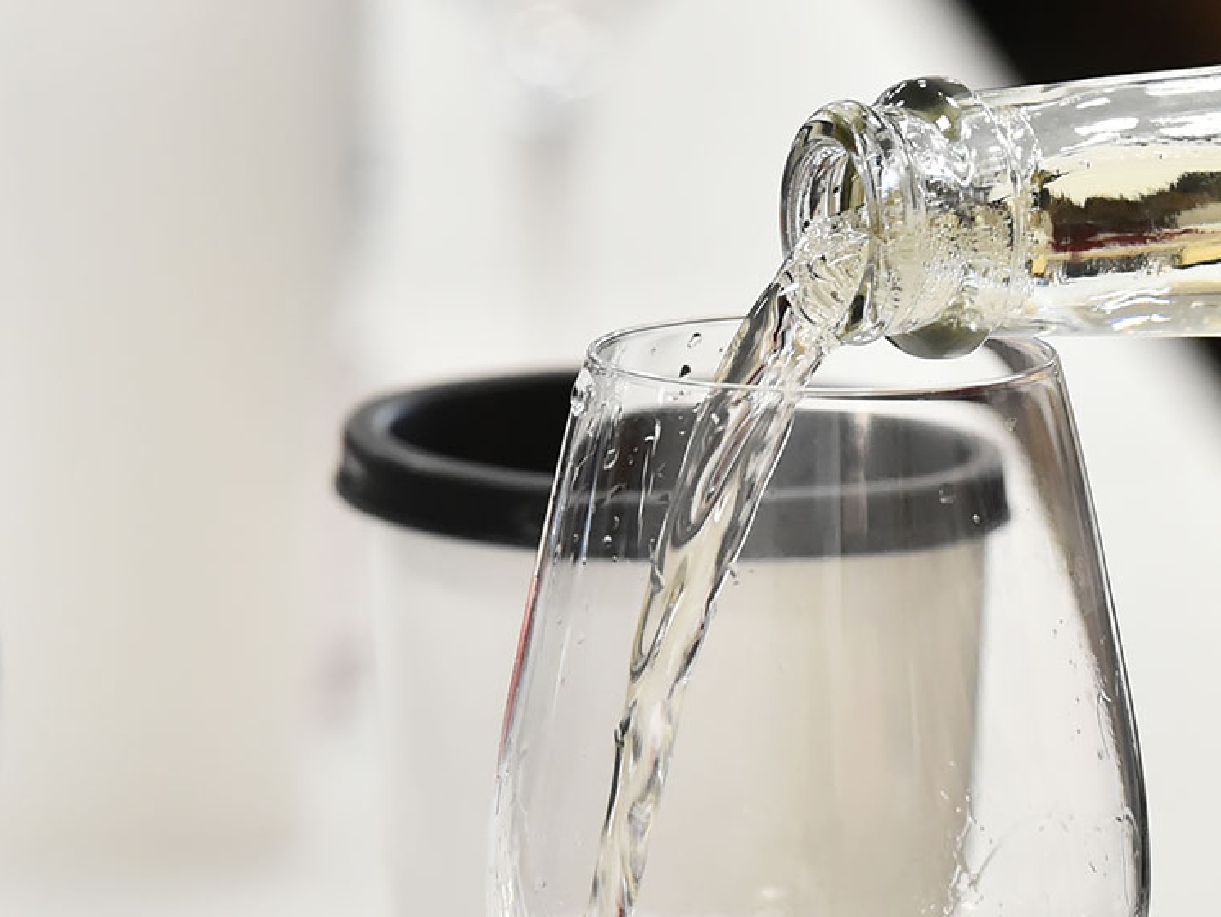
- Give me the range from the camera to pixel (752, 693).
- Seen from the camera, pixel (752, 693) lies at a depth of 480 mm.
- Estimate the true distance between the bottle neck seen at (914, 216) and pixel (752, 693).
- The real-world distance between the bottle neck seen at (914, 216) and pixel (752, 693) is approximately 57 mm.
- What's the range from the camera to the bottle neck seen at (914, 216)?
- The camera sees the bottle neck seen at (914, 216) at a depth of 493 mm.
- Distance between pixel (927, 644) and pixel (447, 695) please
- From pixel (927, 644) to pixel (447, 695) it is 96 mm.
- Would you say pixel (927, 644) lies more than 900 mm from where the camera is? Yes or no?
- No.
